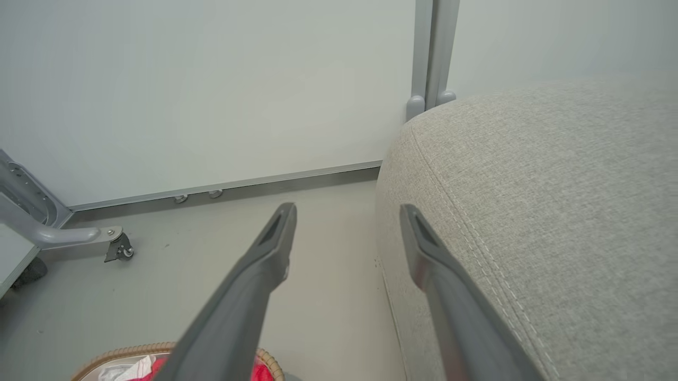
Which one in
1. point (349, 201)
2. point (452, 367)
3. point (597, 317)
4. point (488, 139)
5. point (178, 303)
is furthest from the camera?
point (349, 201)

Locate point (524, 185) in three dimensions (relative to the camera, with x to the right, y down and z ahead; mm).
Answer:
(136, -18, 188)

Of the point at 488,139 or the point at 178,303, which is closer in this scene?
the point at 488,139

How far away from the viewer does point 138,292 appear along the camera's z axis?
59.5cm

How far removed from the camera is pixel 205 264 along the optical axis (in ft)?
2.072

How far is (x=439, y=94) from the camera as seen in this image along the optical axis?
582 mm

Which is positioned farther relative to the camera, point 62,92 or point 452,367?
point 62,92

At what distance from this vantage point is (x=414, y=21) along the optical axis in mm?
485

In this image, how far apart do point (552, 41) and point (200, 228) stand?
3.151ft

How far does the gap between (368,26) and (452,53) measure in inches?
7.33

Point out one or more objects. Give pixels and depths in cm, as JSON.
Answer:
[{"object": "small caster", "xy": [121, 250], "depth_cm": 63.9}, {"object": "pale wall", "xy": [211, 79], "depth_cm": 52.8}]

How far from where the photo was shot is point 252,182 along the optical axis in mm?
716

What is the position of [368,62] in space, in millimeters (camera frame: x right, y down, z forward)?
(57, -307, 530)

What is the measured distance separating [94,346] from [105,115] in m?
0.506

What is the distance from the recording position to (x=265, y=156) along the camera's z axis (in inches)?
26.05

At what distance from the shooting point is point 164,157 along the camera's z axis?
642 mm

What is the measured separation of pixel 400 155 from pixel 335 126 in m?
0.354

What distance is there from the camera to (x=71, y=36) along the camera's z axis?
45.0 centimetres
